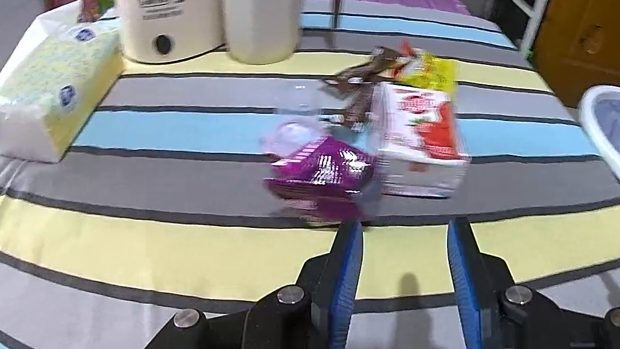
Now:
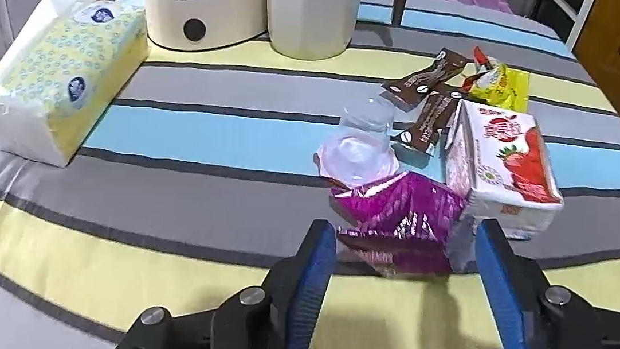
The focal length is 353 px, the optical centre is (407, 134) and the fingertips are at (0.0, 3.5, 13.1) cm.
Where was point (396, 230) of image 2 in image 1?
[311, 179]
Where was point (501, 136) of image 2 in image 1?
[414, 110]
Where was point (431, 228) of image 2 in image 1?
[340, 177]
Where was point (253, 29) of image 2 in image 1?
[213, 42]
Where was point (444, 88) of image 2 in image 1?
[376, 78]
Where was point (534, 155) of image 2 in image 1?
[444, 123]
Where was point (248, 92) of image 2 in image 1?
[209, 94]
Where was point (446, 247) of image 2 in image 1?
[354, 194]
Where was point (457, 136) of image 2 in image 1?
[378, 113]
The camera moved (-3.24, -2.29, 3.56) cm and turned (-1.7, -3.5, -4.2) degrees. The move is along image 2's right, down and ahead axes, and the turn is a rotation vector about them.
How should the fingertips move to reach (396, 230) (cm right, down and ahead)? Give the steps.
Match in image 1: (311, 179)
Lens distortion: small
Without the rotation = (311, 179) rotated by (1.7, 3.5, 4.2) degrees = (331, 162)
Shift in y = 162 - 230 = -68 px
Pixels from centre = 162 - 134 = 28 px
Depth = (focal length * move down - pixels from centre * move ahead) / shift = (353 * (-2.29) - 28 * 3.56) / (-68) = (-808.37 - 99.68) / (-68) = -908.05 / (-68) = 13.4 cm
Right of the camera = (x - centre x) * depth / focal length = (396 - 407) * 13.4 / 353 = -0.4 cm
Down from the camera = (y - centre y) * depth / focal length = (230 - 134) * 13.4 / 353 = 3.6 cm
From the fingertips = (right, down, depth) - fingertips = (-0.4, 3.6, 13.4) - (0.0, 3.5, 13.1) = (-0.4, 0.1, 0.3) cm
Would the fingertips close on that exact spot? yes
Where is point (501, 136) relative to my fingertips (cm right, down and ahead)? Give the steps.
Match in image 1: (414, 110)
Lens distortion: small
Without the rotation = (414, 110) rotated by (1.7, 3.5, 4.2) degrees = (438, 101)
Shift in x = 438 - 501 = -63 px
Pixels from centre = 438 - 407 = 31 px
Depth = (focal length * move right - pixels from centre * move ahead) / shift = (353 * (-3.24) - 31 * 3.56) / (-63) = (-1143.72 - 110.36) / (-63) = -1254.08 / (-63) = 19.9 cm
Right of the camera = (x - centre x) * depth / focal length = (501 - 407) * 19.9 / 353 = 5.3 cm
Down from the camera = (y - centre y) * depth / focal length = (136 - 134) * 19.9 / 353 = 0.1 cm
From the fingertips = (right, down, depth) - fingertips = (5.3, 0.1, 19.9) - (0.0, 3.5, 13.1) = (5.3, -3.4, 6.8) cm
Would the fingertips close on that exact spot? no
